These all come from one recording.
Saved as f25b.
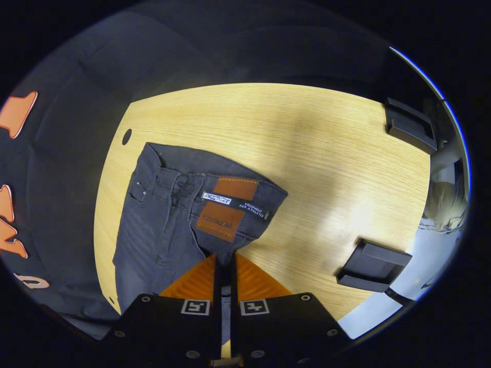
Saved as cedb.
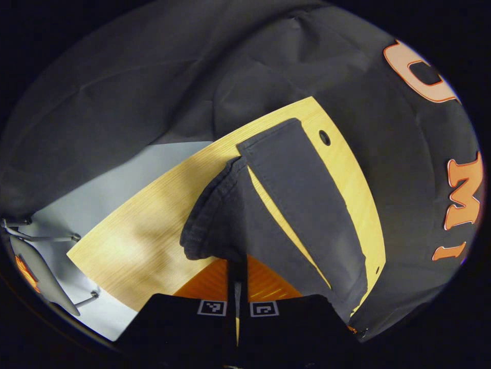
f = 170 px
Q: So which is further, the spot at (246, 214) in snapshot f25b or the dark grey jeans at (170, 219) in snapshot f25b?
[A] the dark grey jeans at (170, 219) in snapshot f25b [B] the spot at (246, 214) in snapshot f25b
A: [A]
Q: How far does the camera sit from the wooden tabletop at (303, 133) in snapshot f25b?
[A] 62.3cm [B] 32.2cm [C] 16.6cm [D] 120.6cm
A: [C]
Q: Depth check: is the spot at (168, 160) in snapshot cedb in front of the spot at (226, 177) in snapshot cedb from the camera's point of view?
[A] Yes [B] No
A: [B]
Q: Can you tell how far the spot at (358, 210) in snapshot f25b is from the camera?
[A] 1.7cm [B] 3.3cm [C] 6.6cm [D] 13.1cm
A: [D]
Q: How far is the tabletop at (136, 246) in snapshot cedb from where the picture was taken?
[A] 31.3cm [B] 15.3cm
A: [B]
